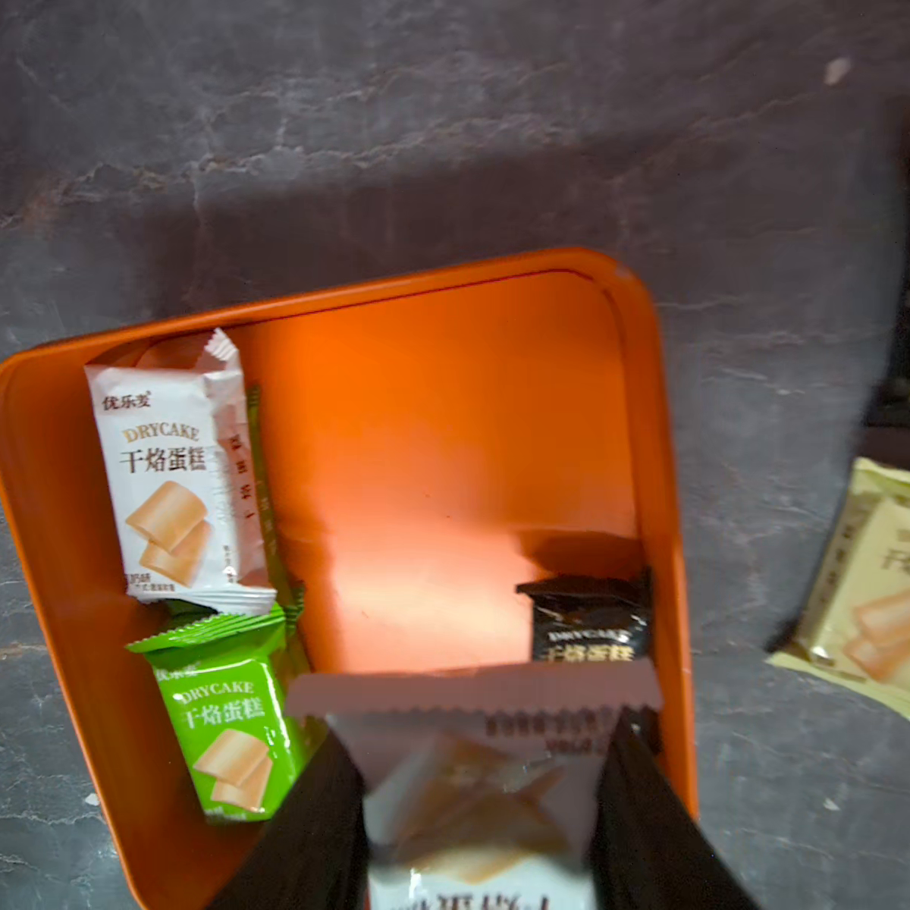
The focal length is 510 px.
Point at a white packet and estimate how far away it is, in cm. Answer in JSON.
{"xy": [172, 422], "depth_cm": 16.4}
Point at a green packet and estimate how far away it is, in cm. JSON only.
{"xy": [227, 661], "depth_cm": 17.9}
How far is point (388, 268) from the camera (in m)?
0.179
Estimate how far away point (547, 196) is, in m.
0.170
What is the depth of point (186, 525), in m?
0.170
